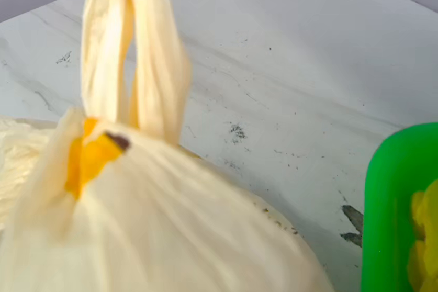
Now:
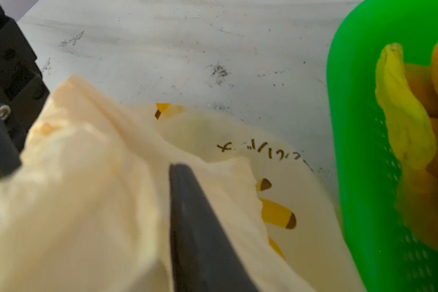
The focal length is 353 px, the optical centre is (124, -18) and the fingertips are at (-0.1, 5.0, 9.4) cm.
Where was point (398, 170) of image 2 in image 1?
[412, 290]
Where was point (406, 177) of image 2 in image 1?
out of view
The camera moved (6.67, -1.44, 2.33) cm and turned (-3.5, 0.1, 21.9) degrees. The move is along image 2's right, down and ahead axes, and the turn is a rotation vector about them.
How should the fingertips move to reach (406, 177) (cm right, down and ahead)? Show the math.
Same point in image 1: out of view, so can't triangulate
Estimated depth ≈ 16.9 cm
Right of the camera ≈ 13.5 cm
Down from the camera ≈ 8.8 cm
Offset = (right, down, depth) - fingertips = (13.5, 8.8, 16.9) - (-0.1, 5.0, 9.4) = (13.6, 3.8, 7.5) cm
Is that point where the fingertips would close? no
